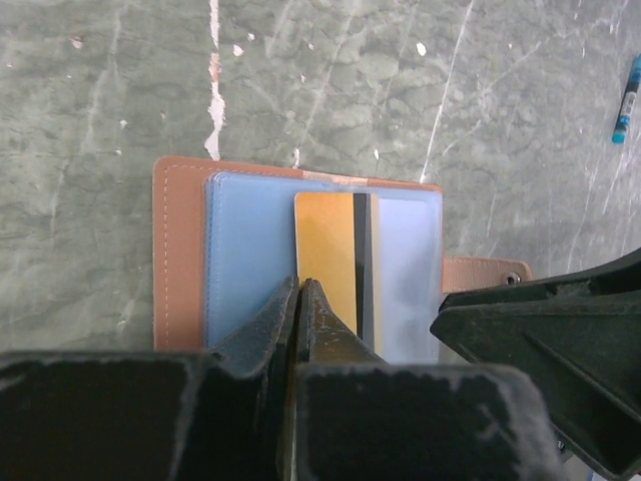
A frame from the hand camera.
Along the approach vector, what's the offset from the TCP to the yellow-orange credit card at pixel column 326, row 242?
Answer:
Around 22 mm.
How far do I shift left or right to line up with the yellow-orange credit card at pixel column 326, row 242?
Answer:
Right by 1 mm.
